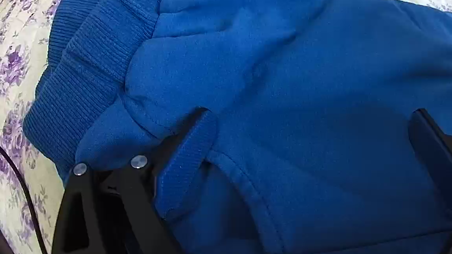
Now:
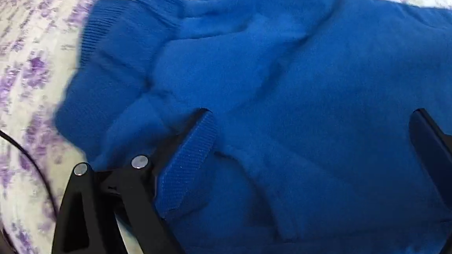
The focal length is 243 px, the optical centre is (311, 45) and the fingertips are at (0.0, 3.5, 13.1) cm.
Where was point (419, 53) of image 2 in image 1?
[414, 52]
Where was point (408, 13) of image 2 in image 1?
[402, 9]
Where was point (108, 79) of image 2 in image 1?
[79, 81]
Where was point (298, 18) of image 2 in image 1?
[287, 13]
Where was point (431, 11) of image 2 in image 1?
[424, 8]
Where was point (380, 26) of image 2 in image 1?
[373, 23]
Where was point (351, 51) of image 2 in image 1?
[343, 49]
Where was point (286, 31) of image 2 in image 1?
[274, 27]
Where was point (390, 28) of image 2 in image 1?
[384, 24]
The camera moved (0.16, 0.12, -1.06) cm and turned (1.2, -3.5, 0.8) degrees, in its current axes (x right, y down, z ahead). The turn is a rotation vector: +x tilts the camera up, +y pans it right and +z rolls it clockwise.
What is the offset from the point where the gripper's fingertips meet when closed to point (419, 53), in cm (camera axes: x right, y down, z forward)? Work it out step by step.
In image 1: (414, 52)
Lens distortion: too large to triangulate
Depth by eye ≈ 14.2 cm
Right of the camera ≈ 6.8 cm
Down from the camera ≈ 0.5 cm
From the fingertips = (right, down, depth) - fingertips = (6.8, 0.5, 14.2) - (0.0, 3.5, 13.1) = (6.8, -3.0, 1.1) cm
Between the fingers? no
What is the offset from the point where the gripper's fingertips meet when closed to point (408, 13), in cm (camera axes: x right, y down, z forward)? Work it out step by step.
In image 1: (402, 9)
Lens distortion: too large to triangulate
Depth by eye ≈ 16.9 cm
Right of the camera ≈ 7.2 cm
Down from the camera ≈ -2.4 cm
From the fingertips = (right, down, depth) - fingertips = (7.2, -2.4, 16.9) - (0.0, 3.5, 13.1) = (7.2, -5.9, 3.8) cm
Between the fingers? no
